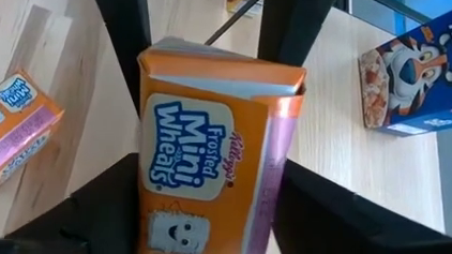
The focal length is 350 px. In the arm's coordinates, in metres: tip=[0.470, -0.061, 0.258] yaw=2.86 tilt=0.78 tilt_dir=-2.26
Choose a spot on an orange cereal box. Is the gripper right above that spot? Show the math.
Orange cereal box: pixel (221, 96)
Going straight down, the gripper lands at: (208, 165)
Gap right in the image ≈ -0.014 m (measured in the arm's xy plane; from this camera angle, the point appears right of the landing spot)
Gap up in the image ≈ 0.008 m
Image right, in the arm's axes = (cos(yaw), sin(yaw)) = (cos(2.86), sin(2.86)) = (-0.961, 0.278)
Image up, in the arm's axes = (-sin(yaw), cos(yaw)) = (-0.278, -0.961)
Move = gap right × image right + gap up × image up = -0.014 × (-0.961, 0.278) + 0.008 × (-0.278, -0.961) = (0.011, -0.012) m
Goal = tip + move = (0.470, -0.061) + (0.011, -0.012) = (0.481, -0.073) m
Distance to move = √(0.011² + (-0.012)²) = 0.016 m
Lined up (within 0.02 m)? 0.016 < 0.02, so yes
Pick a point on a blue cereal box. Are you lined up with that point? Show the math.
Blue cereal box: pixel (435, 80)
Going straight down, the gripper lands at: (208, 165)
Gap right in the image ≈ 0.208 m
Gap up in the image ≈ 0.082 m
Image right, in the arm's axes = (cos(yaw), sin(yaw)) = (cos(2.86), sin(2.86)) = (-0.961, 0.278)
Image up, in the arm's axes = (-sin(yaw), cos(yaw)) = (-0.278, -0.961)
Move = gap right × image right + gap up × image up = 0.208 × (-0.961, 0.278) + 0.082 × (-0.278, -0.961) = (-0.223, -0.021) m
Goal = tip + move = (0.470, -0.061) + (-0.223, -0.021) = (0.247, -0.082) m
Distance to move = √((-0.223)² + (-0.021)²) = 0.224 m
Lined up (within 0.02 m)? 0.224 ≥ 0.02, so no
